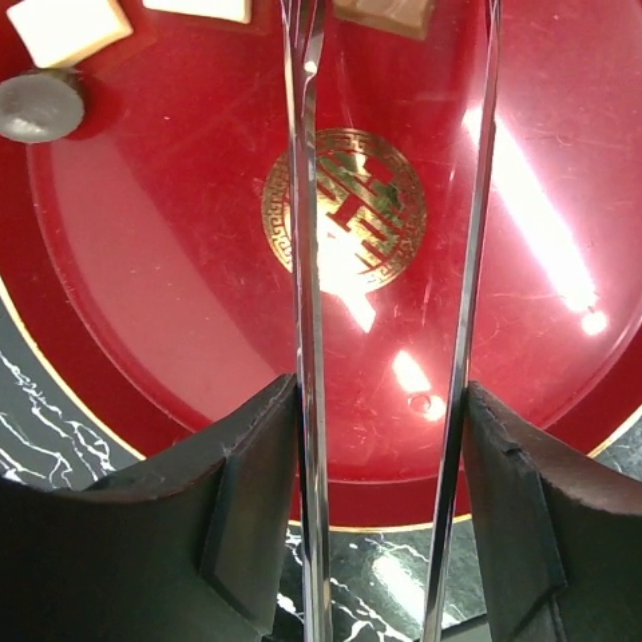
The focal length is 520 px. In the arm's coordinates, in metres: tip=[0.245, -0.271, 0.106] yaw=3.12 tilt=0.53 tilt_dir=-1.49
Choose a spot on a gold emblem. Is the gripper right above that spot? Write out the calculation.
Gold emblem: pixel (369, 187)
Spot straight below the gripper: (395, 301)
Error right in the image ≈ -0.012 m
Error up in the image ≈ 0.050 m
Image right, in the arm's axes = (cos(yaw), sin(yaw)) = (cos(3.12), sin(3.12)) = (-1.000, 0.022)
Image up, in the arm's axes = (-sin(yaw), cos(yaw)) = (-0.022, -1.000)
Move = error right × image right + error up × image up = -0.012 × (-1.000, 0.022) + 0.050 × (-0.022, -1.000) = (0.011, -0.050) m
Goal = tip + move = (0.245, -0.271) + (0.011, -0.050) = (0.256, -0.321) m
Distance to move = √(0.011² + (-0.050)²) = 0.051 m
Lined up (within 0.02 m)? 0.051 ≥ 0.02, so no
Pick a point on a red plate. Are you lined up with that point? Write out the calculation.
Red plate: pixel (138, 230)
Spot straight below the gripper: (395, 301)
Error right in the image ≈ -0.117 m
Error up in the image ≈ 0.028 m
Image right, in the arm's axes = (cos(yaw), sin(yaw)) = (cos(3.12), sin(3.12)) = (-1.000, 0.022)
Image up, in the arm's axes = (-sin(yaw), cos(yaw)) = (-0.022, -1.000)
Move = error right × image right + error up × image up = -0.117 × (-1.000, 0.022) + 0.028 × (-0.022, -1.000) = (0.116, -0.031) m
Goal = tip + move = (0.245, -0.271) + (0.116, -0.031) = (0.361, -0.302) m
Distance to move = √(0.116² + (-0.031)²) = 0.120 m
Lined up (within 0.02 m)? 0.120 ≥ 0.02, so no
